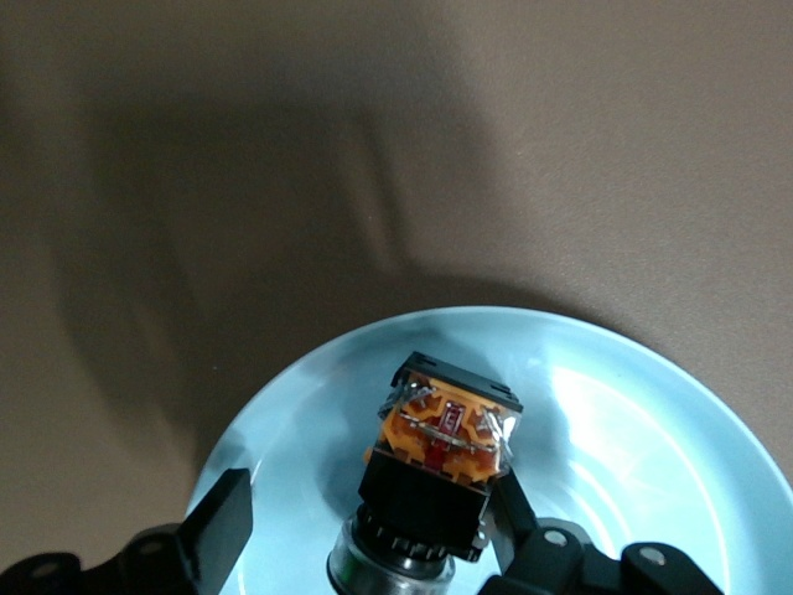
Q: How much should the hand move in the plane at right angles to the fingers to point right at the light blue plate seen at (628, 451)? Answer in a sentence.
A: Aiming the tool tip at the light blue plate without moving forward requires 7.7 centimeters to the right and 2.1 centimeters up.
